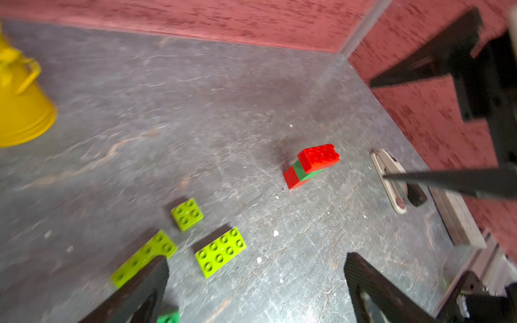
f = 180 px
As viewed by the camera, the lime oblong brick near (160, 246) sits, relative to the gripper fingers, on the left.
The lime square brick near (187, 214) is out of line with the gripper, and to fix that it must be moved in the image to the right.
